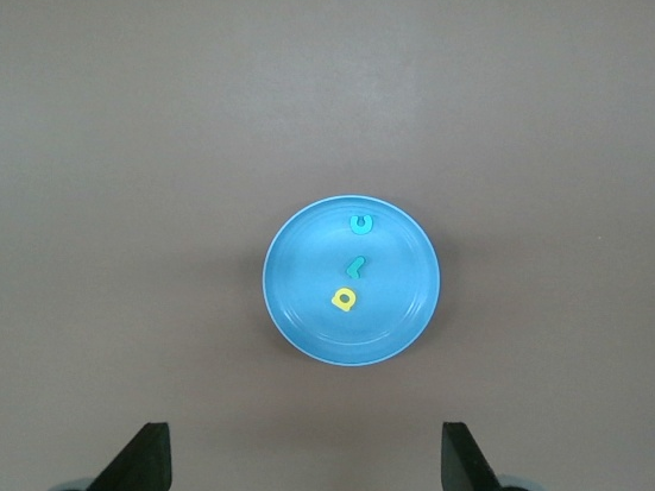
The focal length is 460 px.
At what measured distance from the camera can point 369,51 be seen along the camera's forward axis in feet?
1.62

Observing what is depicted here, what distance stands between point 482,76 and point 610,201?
202mm

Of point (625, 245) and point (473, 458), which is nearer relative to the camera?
point (473, 458)

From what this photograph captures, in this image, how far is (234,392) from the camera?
22.46 inches

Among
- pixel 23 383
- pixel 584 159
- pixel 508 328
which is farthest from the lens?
pixel 23 383

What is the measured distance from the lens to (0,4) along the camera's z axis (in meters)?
0.50

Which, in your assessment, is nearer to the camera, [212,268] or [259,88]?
[259,88]

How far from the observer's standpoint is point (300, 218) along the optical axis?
0.51 metres

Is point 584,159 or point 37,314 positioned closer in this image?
point 584,159

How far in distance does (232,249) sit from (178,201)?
0.08 metres

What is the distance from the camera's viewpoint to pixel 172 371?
1.867ft

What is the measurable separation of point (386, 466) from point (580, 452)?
0.807ft

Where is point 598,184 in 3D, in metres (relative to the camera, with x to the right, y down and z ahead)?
(0.302, -0.068, 0.507)

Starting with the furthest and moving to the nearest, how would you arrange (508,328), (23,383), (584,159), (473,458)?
(23,383) > (508,328) > (584,159) > (473,458)

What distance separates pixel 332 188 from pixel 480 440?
1.199 ft

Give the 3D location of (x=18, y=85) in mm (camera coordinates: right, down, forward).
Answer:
(-341, -177, 516)

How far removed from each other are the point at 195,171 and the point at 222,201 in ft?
0.15

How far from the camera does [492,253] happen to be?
1.725 feet

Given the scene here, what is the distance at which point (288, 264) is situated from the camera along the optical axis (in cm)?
52.8

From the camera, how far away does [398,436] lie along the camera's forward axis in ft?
1.88

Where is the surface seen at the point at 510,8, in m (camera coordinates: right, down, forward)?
(0.191, -0.246, 0.479)

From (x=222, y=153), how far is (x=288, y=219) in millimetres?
103

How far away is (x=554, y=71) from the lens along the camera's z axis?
0.49 metres
